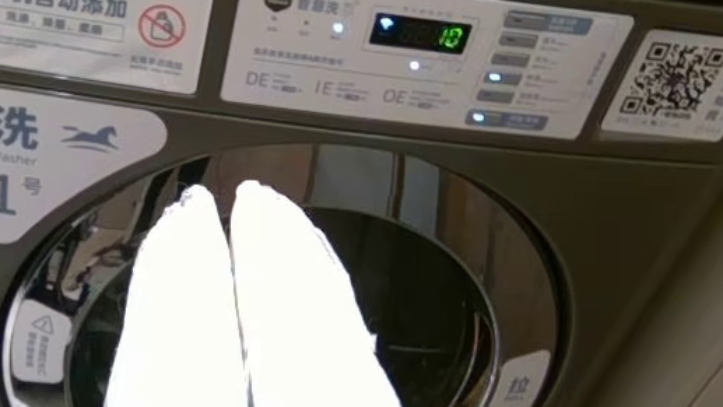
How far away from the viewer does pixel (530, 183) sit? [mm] about 784 mm
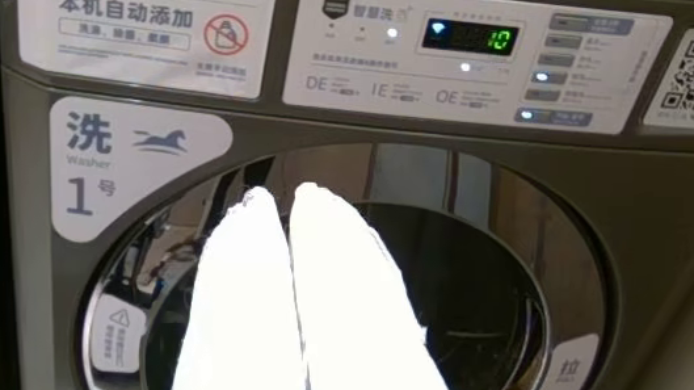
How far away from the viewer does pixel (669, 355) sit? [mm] about 984 mm
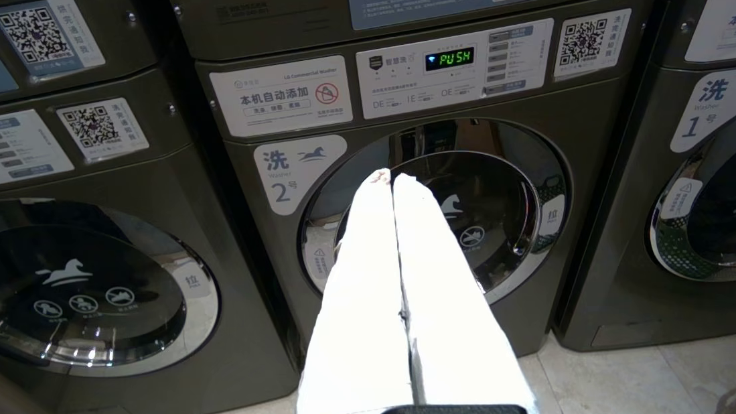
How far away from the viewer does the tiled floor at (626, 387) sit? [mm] about 1181 mm
